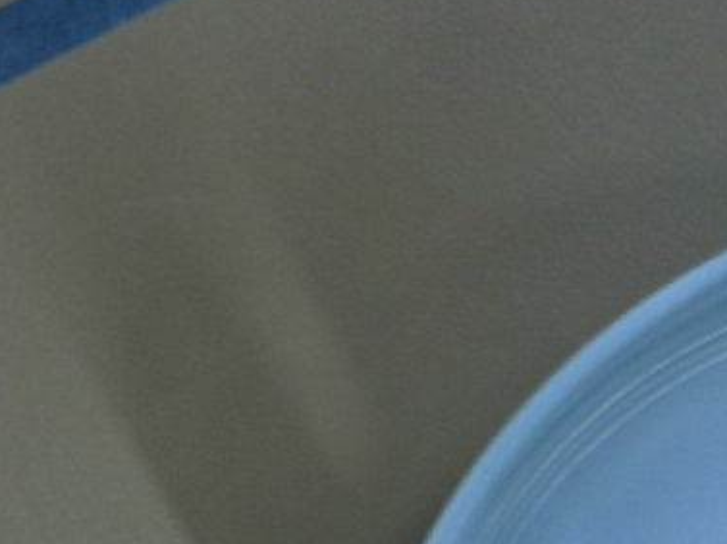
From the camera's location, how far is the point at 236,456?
144 mm

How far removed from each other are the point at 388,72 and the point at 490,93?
0.055 ft

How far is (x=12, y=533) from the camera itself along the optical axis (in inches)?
5.42

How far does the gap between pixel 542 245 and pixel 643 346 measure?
2.3 centimetres

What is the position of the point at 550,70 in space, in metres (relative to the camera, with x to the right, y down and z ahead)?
(0.030, -0.032, 0.149)

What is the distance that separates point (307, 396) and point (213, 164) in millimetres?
40

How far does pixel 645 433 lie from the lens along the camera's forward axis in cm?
15.1

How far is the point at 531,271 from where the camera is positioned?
151 mm

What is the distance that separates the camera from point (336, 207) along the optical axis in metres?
0.144

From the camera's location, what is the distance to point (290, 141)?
14.2 cm

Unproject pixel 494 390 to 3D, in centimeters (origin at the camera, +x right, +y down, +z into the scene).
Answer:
(2.2, 2.0, 15.1)

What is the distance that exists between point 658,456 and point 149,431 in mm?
84

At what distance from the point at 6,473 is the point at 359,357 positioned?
5.9cm

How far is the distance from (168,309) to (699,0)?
0.099 meters

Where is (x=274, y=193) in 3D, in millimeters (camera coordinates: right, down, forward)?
(-14, -12, 142)

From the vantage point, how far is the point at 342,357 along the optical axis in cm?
14.6

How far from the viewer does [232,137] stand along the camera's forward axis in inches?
5.52

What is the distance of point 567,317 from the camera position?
0.152m
